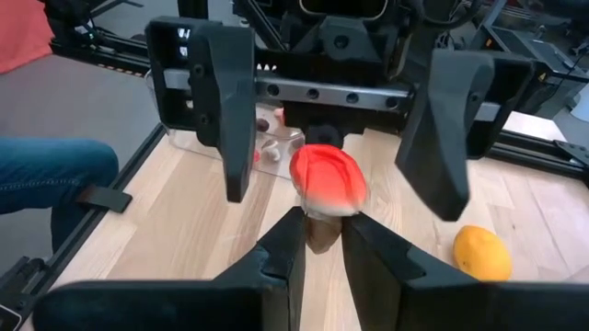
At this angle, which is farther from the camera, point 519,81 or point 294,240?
point 519,81

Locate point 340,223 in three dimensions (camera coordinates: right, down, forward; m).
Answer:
(0.014, 0.019, 0.099)

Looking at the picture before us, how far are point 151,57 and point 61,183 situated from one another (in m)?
0.621

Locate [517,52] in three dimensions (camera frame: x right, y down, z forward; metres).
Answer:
(1.360, -0.709, 1.824)

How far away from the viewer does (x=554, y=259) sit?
16.34 inches

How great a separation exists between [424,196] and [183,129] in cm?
13.1

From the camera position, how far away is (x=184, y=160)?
1.415 ft

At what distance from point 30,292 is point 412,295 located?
373 millimetres

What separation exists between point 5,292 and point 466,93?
1.246 ft

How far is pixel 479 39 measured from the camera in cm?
221.9

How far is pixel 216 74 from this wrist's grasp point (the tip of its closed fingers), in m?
0.074

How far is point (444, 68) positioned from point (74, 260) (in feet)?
1.267

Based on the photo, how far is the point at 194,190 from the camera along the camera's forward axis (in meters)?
0.400

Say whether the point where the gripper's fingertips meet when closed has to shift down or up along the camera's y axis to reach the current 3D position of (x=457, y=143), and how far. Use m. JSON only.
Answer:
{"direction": "up", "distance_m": 0.027}

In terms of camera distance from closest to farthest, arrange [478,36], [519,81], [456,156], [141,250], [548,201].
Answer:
[456,156] → [519,81] → [141,250] → [548,201] → [478,36]

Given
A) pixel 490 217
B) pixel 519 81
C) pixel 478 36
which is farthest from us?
pixel 478 36

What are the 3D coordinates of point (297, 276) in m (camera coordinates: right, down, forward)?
(0.000, 0.028, 0.077)

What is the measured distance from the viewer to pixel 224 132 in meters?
0.105

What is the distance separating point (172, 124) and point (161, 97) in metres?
0.017

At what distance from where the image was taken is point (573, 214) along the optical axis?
1.573ft

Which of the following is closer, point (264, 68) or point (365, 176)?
point (264, 68)

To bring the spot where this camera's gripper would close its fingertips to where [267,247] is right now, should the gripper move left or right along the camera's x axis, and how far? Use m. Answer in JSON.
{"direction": "left", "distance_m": 0.018}

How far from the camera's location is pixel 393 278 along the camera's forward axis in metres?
0.062

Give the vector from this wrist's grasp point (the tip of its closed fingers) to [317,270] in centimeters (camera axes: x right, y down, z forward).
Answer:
(1.3, 10.4, 24.4)

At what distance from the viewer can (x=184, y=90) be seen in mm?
163

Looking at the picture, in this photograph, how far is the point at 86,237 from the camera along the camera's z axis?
336mm
